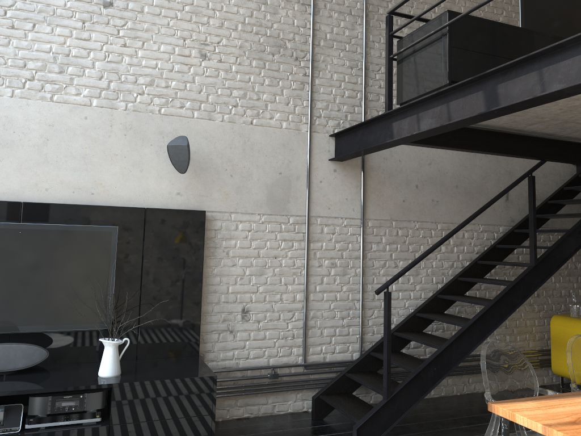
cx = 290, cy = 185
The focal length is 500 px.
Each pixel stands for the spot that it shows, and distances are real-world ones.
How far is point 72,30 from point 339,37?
2398 mm

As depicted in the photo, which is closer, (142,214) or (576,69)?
(576,69)

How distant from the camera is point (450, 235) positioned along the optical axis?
160 inches

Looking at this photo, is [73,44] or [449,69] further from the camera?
[73,44]

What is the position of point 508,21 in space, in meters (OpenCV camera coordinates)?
(2.51, -1.89, 5.78)

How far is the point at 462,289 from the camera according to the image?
491 centimetres

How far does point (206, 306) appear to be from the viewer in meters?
4.19

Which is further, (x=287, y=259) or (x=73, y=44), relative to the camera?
(x=287, y=259)

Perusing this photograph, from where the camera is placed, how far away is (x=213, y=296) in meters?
4.22

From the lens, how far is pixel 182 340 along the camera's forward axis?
13.1 ft

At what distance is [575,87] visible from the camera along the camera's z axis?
2374 mm

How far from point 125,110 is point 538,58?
119 inches

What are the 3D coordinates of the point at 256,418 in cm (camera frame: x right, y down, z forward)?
(-28, 196, 424)

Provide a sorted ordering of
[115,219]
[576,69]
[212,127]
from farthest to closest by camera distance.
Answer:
1. [212,127]
2. [115,219]
3. [576,69]

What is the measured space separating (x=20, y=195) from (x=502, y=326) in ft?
15.7

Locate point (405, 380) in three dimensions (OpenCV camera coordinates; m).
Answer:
(0.87, 1.48, 3.80)

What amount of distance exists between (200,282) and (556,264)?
3129 mm

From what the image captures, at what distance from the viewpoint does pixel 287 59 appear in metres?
4.68

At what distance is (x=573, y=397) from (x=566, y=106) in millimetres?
1928

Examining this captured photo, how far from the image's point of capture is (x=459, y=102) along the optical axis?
3178mm

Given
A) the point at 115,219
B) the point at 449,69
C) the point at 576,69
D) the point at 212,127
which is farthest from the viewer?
the point at 212,127

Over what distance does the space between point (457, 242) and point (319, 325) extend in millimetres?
1753

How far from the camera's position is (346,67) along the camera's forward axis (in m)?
4.91
